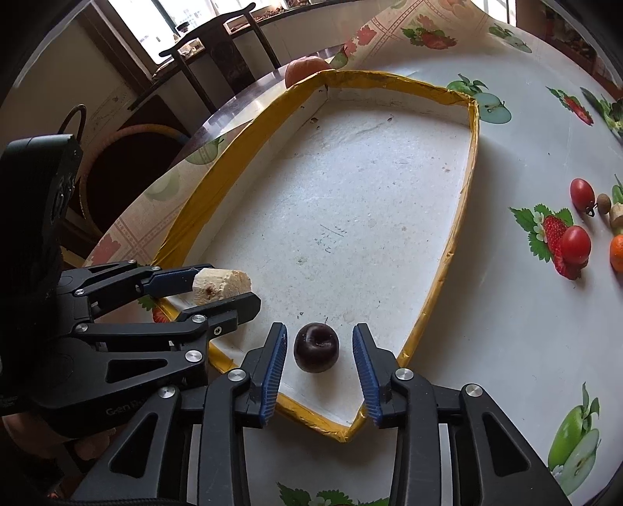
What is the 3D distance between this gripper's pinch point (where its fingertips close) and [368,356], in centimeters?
4.2

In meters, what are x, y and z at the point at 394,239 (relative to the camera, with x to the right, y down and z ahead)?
(0.053, -0.020, 0.160)

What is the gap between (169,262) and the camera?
173 mm

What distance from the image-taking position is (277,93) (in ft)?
1.271

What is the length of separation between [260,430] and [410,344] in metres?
0.114

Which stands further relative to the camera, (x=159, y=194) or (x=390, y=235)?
(x=159, y=194)

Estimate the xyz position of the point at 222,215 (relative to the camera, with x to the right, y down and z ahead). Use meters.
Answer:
(-0.088, -0.049, 0.206)

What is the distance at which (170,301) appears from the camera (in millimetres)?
172

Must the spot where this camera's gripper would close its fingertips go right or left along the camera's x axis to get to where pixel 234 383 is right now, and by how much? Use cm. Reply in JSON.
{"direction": "left", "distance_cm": 2.9}

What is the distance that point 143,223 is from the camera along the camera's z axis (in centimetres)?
20.4

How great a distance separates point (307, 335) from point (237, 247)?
0.108 metres

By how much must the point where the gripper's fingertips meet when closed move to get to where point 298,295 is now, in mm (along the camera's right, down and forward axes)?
(-14, -17, 34)

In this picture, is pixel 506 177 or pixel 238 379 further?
pixel 506 177

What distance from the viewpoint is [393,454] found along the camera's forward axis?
0.343ft

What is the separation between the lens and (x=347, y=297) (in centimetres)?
15.3

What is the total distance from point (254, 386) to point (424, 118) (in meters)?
0.271

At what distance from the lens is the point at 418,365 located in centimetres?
12.6

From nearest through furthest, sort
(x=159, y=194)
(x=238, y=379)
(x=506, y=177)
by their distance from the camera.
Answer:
(x=238, y=379) → (x=506, y=177) → (x=159, y=194)

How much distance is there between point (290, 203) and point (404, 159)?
0.109m

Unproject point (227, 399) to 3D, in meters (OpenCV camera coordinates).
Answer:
(-0.028, 0.041, 0.063)

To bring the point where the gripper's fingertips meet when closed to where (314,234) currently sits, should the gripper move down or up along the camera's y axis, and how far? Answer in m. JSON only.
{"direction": "up", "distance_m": 0.061}

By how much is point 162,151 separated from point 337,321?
1266mm

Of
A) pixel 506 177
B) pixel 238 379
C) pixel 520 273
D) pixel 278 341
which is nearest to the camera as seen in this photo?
pixel 238 379

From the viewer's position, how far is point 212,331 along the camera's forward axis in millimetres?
114

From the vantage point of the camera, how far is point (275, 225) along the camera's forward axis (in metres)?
0.194

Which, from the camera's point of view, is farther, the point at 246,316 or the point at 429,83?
the point at 429,83

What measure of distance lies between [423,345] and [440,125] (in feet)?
0.697
